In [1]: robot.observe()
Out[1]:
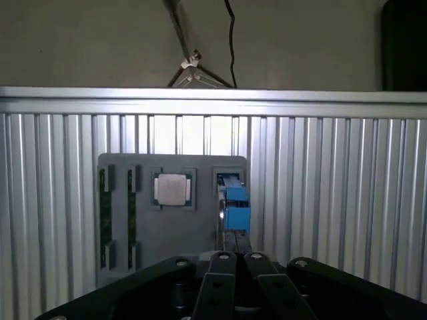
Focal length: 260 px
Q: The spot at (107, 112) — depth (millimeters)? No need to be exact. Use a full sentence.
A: From the viewpoint of this photo, the spot at (107, 112) is 366 mm away.
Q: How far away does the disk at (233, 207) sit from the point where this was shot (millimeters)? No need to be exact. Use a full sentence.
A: The picture puts the disk at (233, 207) at a depth of 218 mm.
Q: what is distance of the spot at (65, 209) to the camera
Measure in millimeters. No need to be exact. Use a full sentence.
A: The spot at (65, 209) lies at roughly 375 mm from the camera.
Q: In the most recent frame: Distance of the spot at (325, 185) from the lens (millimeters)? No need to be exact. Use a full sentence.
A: Seen from the camera, the spot at (325, 185) lies at a depth of 377 mm.
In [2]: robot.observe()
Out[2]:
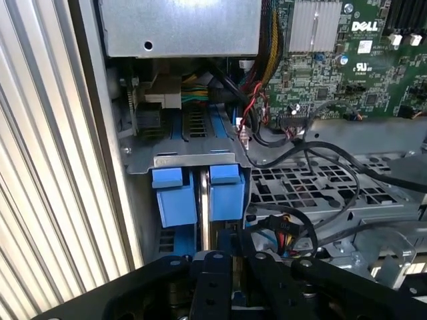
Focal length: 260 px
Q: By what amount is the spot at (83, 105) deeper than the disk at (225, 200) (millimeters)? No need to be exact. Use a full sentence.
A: Relative to the camera, the spot at (83, 105) is deeper than the disk at (225, 200) by 126 mm.
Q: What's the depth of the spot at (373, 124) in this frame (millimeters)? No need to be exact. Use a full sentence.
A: The spot at (373, 124) lies at roughly 316 mm from the camera.
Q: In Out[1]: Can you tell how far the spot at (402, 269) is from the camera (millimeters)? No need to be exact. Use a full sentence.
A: Measured from the camera, the spot at (402, 269) is 387 mm away.
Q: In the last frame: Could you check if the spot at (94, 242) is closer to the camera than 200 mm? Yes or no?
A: No
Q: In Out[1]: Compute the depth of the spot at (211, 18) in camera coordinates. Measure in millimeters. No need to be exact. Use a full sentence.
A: The camera is separated from the spot at (211, 18) by 1105 mm.
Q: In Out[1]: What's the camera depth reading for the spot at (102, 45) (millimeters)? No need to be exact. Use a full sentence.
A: The z-distance from the camera to the spot at (102, 45) is 1109 mm.
